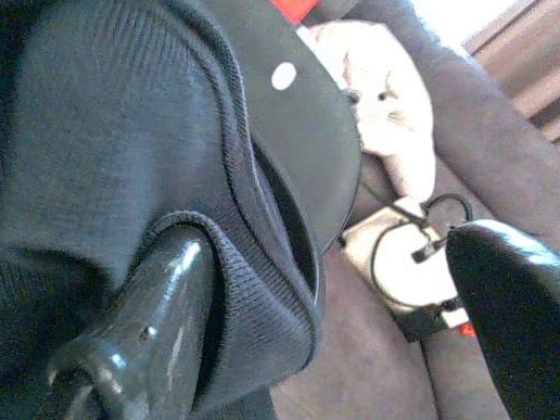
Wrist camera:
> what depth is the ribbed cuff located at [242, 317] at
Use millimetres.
Approximately 94 millimetres.
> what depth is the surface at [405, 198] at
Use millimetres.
Approximately 949 millimetres.
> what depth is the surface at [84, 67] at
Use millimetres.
Approximately 78 millimetres.
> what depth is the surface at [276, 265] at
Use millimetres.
Approximately 111 millimetres.
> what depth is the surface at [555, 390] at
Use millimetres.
Approximately 68 millimetres.
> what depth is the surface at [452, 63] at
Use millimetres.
Approximately 1029 millimetres.
